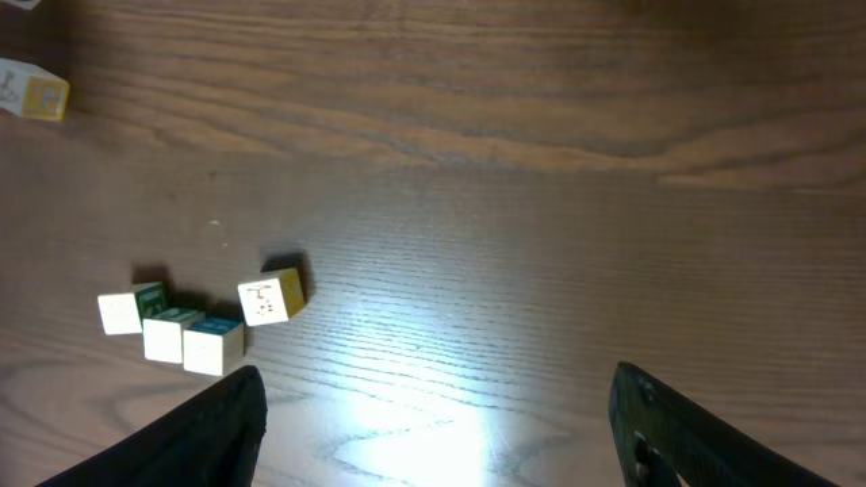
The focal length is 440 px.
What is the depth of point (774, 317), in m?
0.27
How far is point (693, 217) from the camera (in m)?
0.27
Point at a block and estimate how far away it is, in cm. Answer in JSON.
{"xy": [127, 306], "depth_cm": 30.9}
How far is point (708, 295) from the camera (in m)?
0.28
